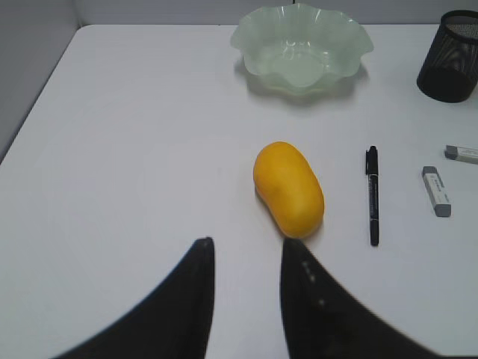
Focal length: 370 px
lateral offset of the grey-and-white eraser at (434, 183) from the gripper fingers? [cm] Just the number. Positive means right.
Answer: 22.4
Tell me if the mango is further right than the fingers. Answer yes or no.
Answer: yes
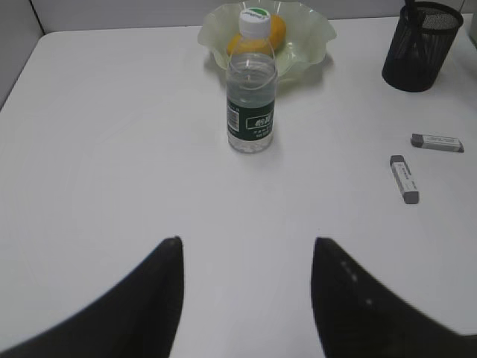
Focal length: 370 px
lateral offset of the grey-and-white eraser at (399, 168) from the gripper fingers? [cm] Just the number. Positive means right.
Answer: 19.0
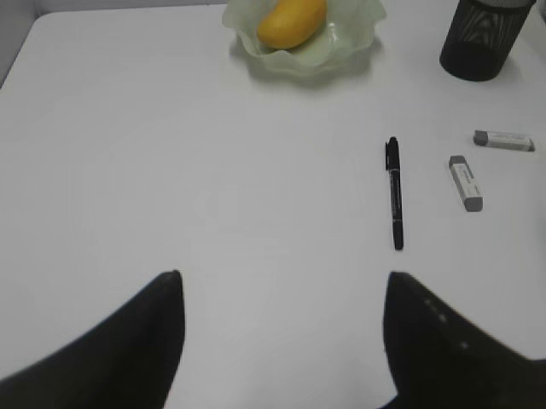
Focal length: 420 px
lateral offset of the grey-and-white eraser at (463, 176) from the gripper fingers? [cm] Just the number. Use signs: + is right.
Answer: 19.0
